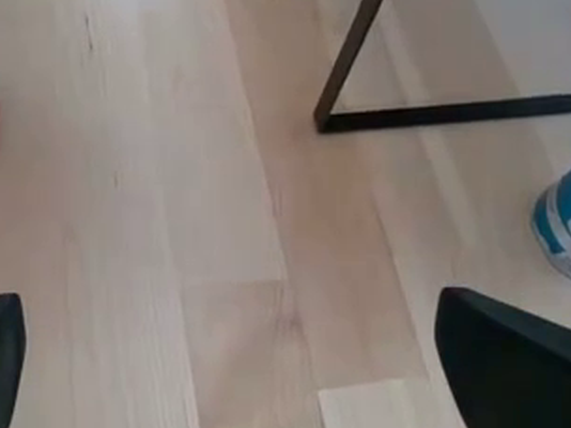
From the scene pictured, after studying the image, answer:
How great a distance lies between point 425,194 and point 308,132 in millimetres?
61

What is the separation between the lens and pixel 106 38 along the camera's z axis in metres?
0.301

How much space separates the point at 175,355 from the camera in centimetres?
23.4

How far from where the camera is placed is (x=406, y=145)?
309mm

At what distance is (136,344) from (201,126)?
10.9 cm

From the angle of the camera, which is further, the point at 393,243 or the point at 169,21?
the point at 169,21

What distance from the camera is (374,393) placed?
0.810 feet

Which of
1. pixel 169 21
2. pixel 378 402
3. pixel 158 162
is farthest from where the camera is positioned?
pixel 169 21

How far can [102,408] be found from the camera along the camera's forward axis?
21.8cm

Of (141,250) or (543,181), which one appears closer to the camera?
(141,250)

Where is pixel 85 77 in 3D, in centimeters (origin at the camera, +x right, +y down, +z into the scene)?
(-9.7, -6.6, 28.6)

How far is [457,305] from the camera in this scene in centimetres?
10.5

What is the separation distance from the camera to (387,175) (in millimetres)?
298

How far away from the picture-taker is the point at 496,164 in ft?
1.036

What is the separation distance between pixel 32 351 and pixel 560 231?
8.87 inches

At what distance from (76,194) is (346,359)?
13.2 centimetres

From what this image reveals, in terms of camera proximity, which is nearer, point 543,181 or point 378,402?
point 378,402

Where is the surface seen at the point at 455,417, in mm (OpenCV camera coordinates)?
(64, 79, 250)

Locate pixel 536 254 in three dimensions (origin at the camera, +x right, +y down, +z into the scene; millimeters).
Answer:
(109, 18, 296)

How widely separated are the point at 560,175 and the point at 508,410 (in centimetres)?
25.3

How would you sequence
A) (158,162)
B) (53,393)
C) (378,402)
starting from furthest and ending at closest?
(158,162)
(378,402)
(53,393)

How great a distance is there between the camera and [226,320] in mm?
246

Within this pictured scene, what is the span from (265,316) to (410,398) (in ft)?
0.210
